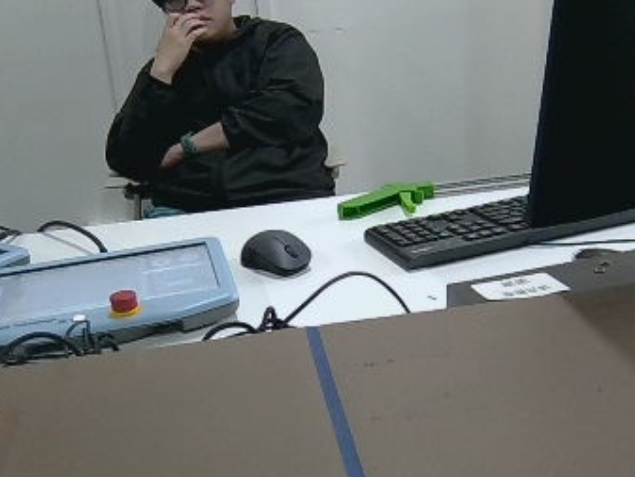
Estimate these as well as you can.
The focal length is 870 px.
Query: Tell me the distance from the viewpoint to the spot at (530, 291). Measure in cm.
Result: 81.1 centimetres
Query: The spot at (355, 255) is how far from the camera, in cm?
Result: 112.5 centimetres
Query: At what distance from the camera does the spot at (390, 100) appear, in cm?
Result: 262.2 centimetres
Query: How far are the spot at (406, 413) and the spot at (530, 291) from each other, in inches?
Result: 11.6 inches
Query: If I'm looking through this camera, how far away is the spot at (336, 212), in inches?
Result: 51.0 inches
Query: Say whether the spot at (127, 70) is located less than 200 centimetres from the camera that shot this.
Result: no
